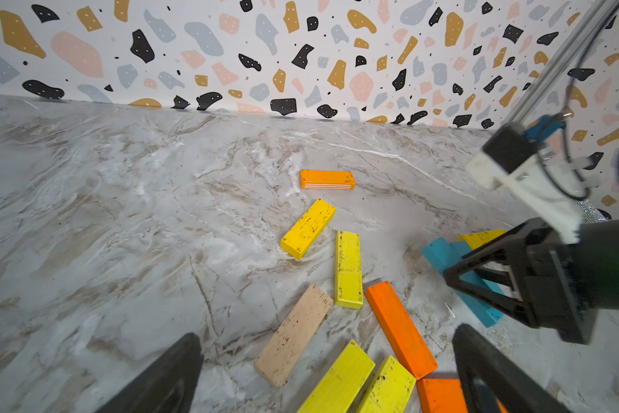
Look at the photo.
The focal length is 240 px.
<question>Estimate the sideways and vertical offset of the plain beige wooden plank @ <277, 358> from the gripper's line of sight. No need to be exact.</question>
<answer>Left by 3 centimeters, then down by 12 centimeters.</answer>
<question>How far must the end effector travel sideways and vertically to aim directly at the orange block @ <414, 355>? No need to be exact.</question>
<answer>Right by 9 centimeters, then down by 14 centimeters.</answer>
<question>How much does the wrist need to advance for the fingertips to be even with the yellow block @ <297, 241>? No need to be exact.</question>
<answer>18 centimeters.</answer>
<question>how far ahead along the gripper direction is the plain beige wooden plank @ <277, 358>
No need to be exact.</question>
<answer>7 centimeters.</answer>
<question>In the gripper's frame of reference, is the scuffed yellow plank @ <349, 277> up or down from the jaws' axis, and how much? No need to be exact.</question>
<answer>Down by 10 centimeters.</answer>
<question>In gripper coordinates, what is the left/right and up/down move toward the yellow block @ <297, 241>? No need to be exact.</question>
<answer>Left by 2 centimeters, then down by 8 centimeters.</answer>
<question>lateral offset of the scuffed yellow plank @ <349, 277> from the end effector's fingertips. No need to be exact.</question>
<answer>Right by 4 centimeters.</answer>
